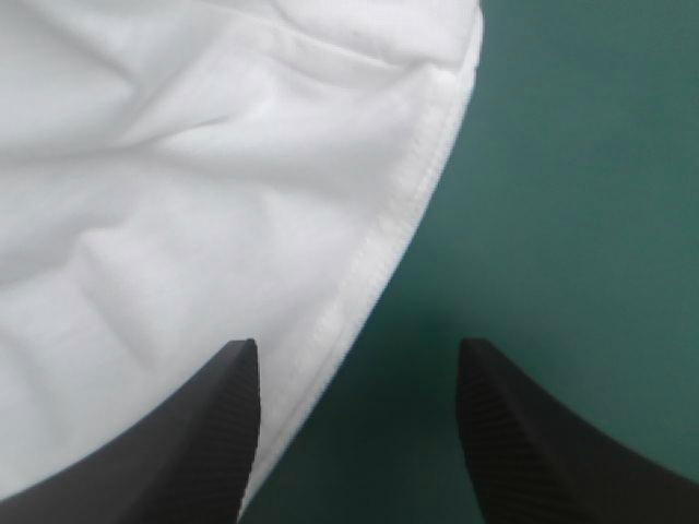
Of the spot at pixel 149,504 and the stitched hem at 382,241, is the latter farther from the camera? Yes or no?
Answer:
yes
does the spot at pixel 24,25 sit further than 36 cm away from the lens
Yes or no?
Answer:
no
Are the camera and the spot at pixel 43,392 separated by more than 8.8 cm? Yes or no?
Answer:
yes
What distance is the spot at pixel 360,366 from the camera at, in cm? Reply in plain English.
Answer:
The picture puts the spot at pixel 360,366 at a depth of 14.6 cm.
Give an estimate of the distance between the stitched hem at 382,241 and the spot at pixel 376,337. Use cm. Reply in plain English.
Answer:
As the crow flies, the stitched hem at 382,241 to the spot at pixel 376,337 is 2.6 cm.
